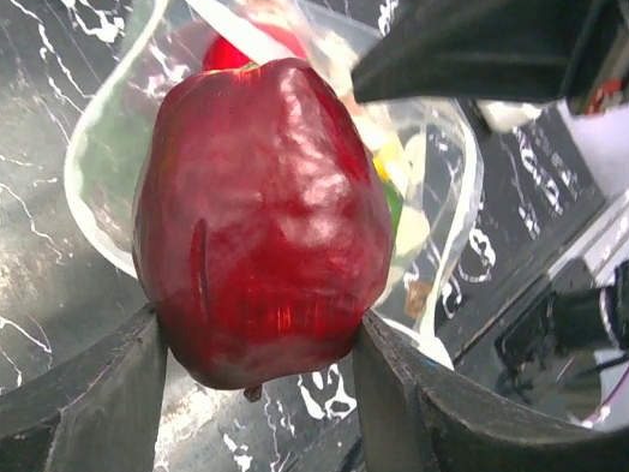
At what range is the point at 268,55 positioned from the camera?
0.198 meters

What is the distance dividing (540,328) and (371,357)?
46.6cm

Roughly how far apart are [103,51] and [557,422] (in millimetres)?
352

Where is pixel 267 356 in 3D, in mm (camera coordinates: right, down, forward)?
(-12, 29, 123)

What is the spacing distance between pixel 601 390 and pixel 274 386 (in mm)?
407

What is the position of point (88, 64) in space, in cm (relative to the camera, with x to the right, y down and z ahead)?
(-14.8, -11.2, 32.9)

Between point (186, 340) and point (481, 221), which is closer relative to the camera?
point (186, 340)

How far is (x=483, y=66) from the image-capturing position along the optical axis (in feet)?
0.677

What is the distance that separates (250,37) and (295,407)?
248mm

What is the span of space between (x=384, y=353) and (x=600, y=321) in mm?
462

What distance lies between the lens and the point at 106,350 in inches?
4.03

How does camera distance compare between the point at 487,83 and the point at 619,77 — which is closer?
the point at 619,77

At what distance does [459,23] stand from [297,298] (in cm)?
12.1

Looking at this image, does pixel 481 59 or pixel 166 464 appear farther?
pixel 166 464

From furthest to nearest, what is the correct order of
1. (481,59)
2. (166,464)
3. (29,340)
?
1. (166,464)
2. (29,340)
3. (481,59)

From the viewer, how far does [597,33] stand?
176 millimetres

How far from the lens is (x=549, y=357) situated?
526 millimetres

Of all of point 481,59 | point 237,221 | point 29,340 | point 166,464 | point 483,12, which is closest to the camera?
point 237,221

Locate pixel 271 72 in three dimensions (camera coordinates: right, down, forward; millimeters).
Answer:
(-10, -38, 120)

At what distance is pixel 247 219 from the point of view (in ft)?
0.372

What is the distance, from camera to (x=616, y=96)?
0.194 m

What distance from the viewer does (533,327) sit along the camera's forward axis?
525 millimetres

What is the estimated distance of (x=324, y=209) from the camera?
116 mm
